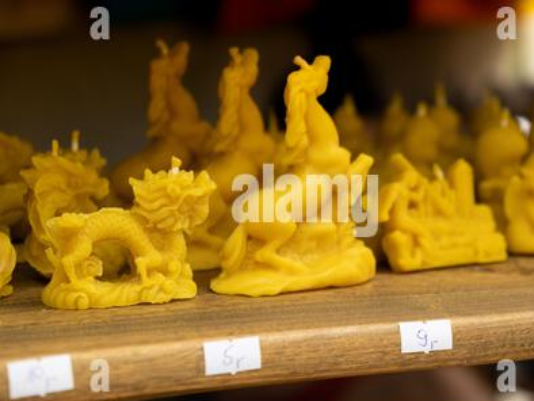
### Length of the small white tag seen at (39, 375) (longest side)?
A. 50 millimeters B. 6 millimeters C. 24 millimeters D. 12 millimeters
C

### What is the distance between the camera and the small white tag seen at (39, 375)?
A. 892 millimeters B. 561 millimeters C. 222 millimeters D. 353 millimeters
B

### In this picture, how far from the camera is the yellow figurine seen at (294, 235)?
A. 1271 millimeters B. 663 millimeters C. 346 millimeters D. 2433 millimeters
B

